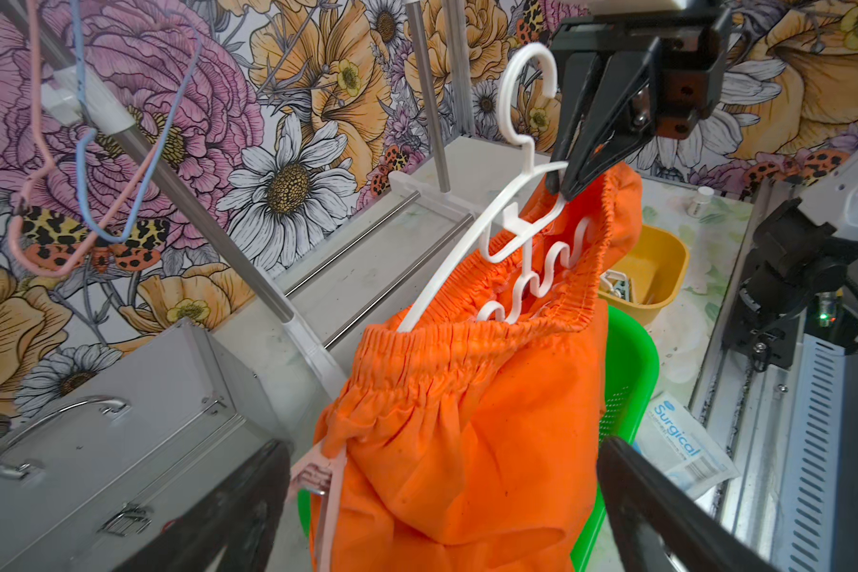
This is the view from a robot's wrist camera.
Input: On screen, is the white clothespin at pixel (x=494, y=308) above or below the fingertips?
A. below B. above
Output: B. above
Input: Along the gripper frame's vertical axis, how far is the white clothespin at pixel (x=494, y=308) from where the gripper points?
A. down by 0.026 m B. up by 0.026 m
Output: A. down by 0.026 m
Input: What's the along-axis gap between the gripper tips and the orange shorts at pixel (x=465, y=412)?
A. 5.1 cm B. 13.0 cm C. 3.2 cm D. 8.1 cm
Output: D. 8.1 cm
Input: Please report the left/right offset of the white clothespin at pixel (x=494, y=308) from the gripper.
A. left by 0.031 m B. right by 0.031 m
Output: B. right by 0.031 m
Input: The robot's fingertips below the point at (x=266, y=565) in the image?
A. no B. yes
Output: A. no
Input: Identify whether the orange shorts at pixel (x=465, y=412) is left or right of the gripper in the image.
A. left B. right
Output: B. right
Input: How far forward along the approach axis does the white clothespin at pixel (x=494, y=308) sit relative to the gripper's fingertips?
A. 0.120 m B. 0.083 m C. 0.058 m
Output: A. 0.120 m
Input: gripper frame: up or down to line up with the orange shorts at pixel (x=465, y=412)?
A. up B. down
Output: B. down
